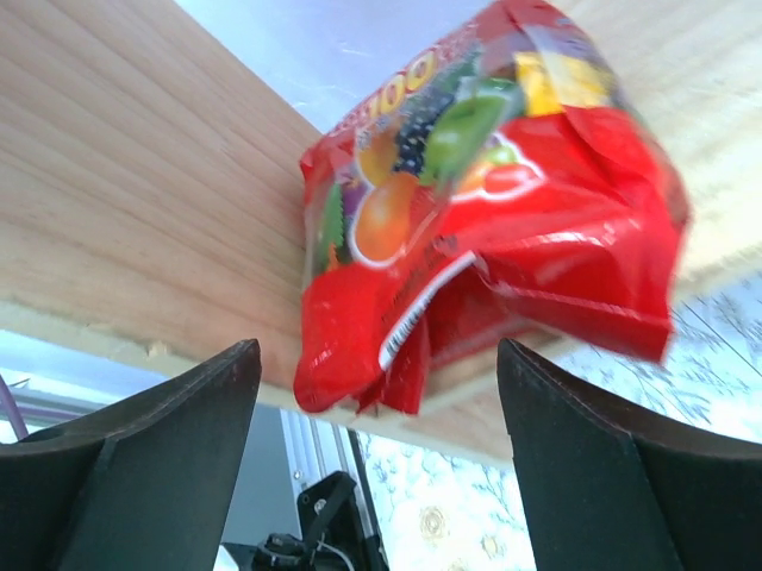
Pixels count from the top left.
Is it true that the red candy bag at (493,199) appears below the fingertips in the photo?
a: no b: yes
a
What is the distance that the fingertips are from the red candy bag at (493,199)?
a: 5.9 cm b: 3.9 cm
a
